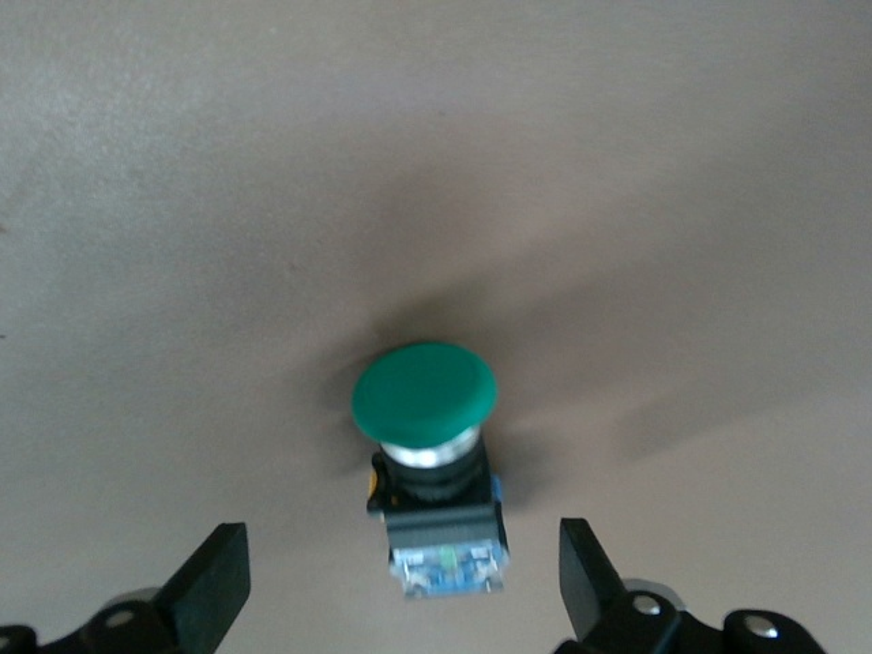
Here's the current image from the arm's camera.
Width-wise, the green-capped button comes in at 3.7 cm.
